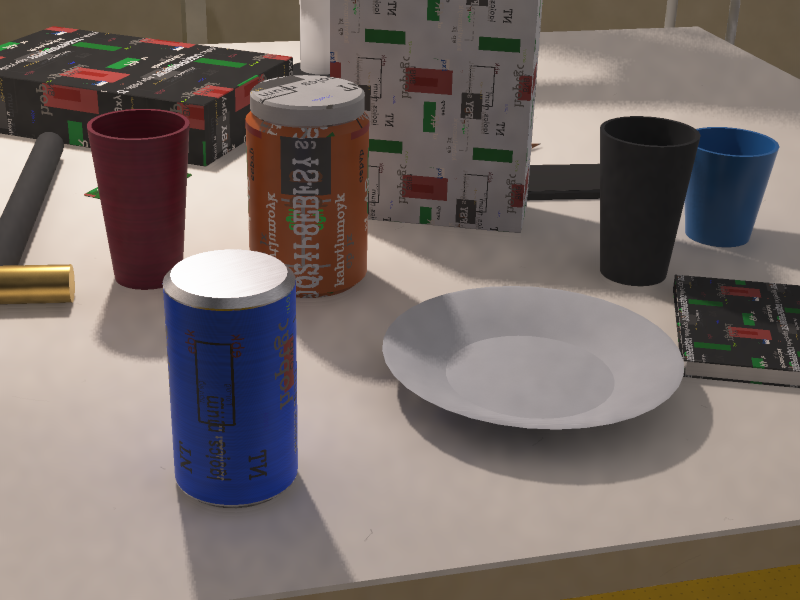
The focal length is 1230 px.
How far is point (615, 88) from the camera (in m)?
1.372
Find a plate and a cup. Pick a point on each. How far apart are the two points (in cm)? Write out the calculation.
Plate: pixel (533, 357), depth ≈ 79.3 cm
Cup: pixel (727, 185), depth ≈ 94.4 cm
Difference in the image plane ≈ 20.7 cm
Depth difference = 94.4 − 79.3 = 15.1 cm
Straight-line distance = √(difference in the image plane² + depth difference²) = √(20.7² + 15.1²) = 25.6 cm
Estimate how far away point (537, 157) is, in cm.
115.6
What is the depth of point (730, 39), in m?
2.059
